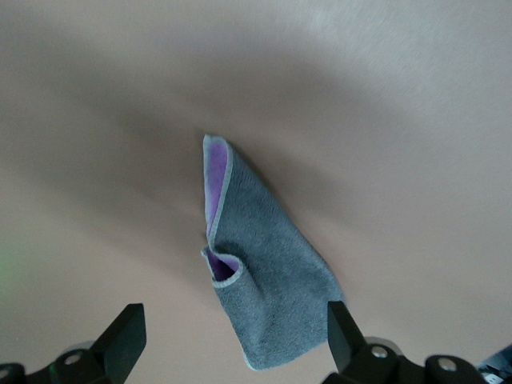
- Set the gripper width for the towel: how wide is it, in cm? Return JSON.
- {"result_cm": 8.5}
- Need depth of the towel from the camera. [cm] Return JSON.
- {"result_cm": 29.4}
